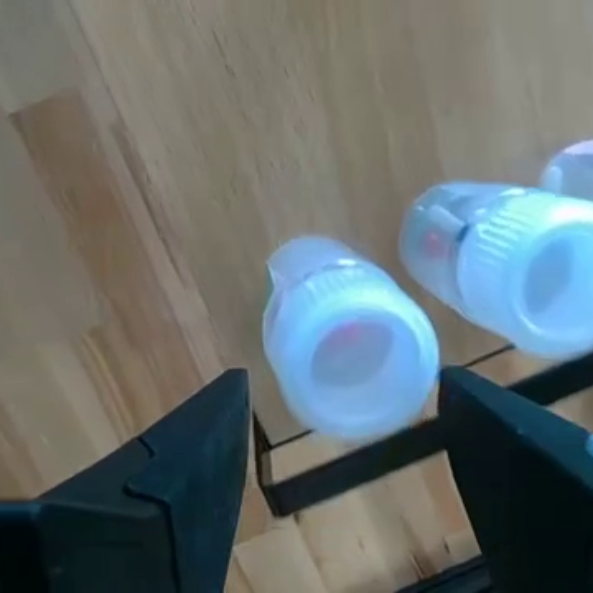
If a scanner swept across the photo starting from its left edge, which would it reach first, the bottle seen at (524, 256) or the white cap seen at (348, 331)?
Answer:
The white cap.
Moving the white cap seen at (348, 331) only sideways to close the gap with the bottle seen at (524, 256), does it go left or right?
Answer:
Right.
